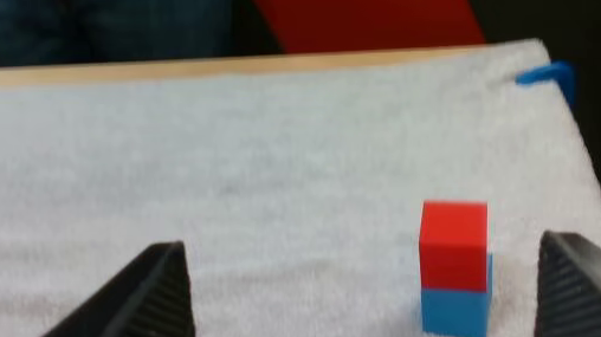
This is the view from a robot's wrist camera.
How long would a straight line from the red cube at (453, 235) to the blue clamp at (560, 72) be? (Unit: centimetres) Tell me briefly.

approx 32.9 centimeters

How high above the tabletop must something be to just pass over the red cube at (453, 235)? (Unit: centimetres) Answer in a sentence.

Its top is 7.6 centimeters up.

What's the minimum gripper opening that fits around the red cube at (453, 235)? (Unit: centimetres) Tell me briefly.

Roughly 3.8 centimeters.

